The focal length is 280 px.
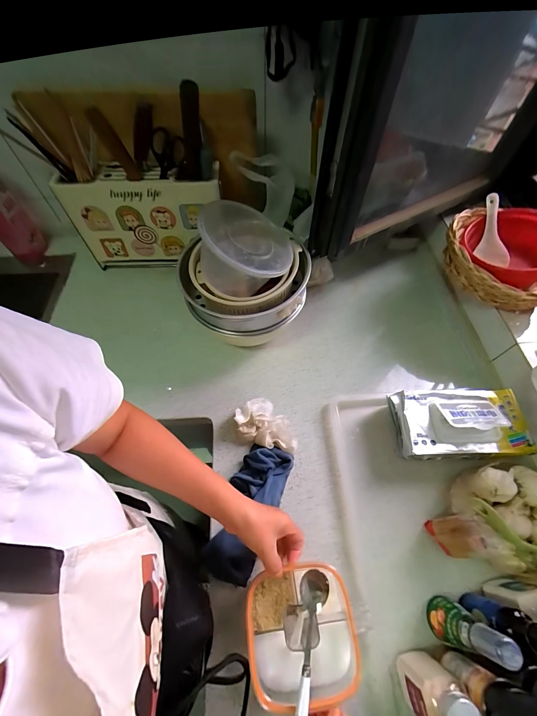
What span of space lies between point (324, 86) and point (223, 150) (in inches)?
9.41

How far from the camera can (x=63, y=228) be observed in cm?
80.4

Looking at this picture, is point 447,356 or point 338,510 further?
point 447,356

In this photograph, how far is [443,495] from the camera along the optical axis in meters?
0.506

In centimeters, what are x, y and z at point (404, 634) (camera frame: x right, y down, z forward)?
(20.2, 41.2, 42.2)

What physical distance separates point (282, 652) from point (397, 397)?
0.416 m

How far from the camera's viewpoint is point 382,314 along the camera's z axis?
0.728m

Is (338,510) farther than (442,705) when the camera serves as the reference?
Yes

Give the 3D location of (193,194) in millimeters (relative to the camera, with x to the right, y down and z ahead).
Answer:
(-160, -350, 604)

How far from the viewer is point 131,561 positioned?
9.54 inches

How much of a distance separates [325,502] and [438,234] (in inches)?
29.45

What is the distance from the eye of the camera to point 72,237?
0.812 meters

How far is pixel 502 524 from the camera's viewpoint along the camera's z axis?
427 millimetres

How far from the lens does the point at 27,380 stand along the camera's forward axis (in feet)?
0.617

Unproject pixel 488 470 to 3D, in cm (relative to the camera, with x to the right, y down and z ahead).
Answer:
(35.2, 18.0, 45.3)

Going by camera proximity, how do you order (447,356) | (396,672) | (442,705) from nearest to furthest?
(442,705), (396,672), (447,356)

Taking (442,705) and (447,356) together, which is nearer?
(442,705)

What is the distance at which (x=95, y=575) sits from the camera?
20.6 centimetres

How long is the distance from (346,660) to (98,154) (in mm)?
942

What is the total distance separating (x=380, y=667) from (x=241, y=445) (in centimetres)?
37.2

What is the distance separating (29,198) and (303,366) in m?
0.836

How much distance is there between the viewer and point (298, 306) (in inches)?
21.73

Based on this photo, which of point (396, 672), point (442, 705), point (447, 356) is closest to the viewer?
point (442, 705)
